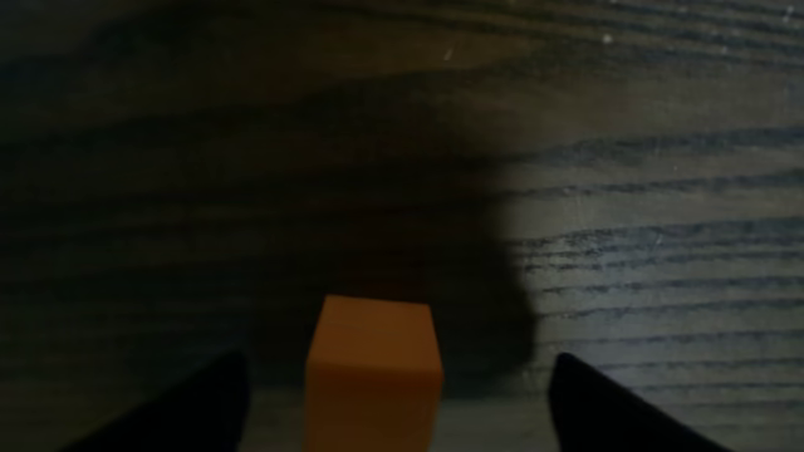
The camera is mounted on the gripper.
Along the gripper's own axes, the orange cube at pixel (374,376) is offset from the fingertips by 0cm to the left, 2cm up and 2cm back.
